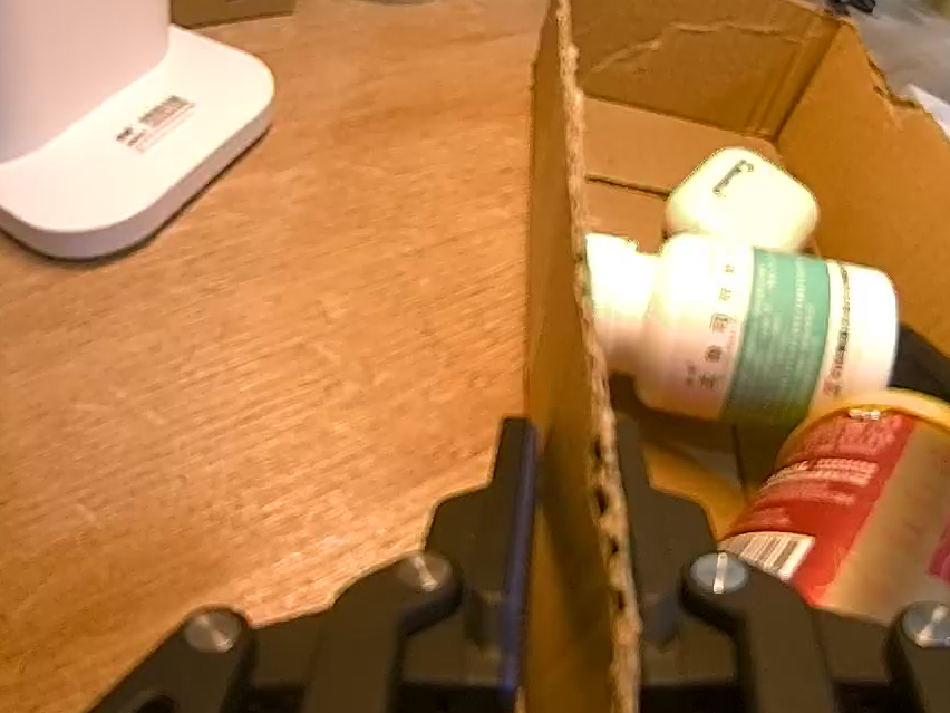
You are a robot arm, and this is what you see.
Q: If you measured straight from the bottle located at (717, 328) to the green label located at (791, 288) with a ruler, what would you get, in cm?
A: approx. 1.9 centimeters
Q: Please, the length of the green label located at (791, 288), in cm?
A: approx. 3.7 centimeters
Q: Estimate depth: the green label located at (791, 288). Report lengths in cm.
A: approx. 14.2 centimeters
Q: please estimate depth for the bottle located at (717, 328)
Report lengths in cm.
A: approx. 13.9 centimeters
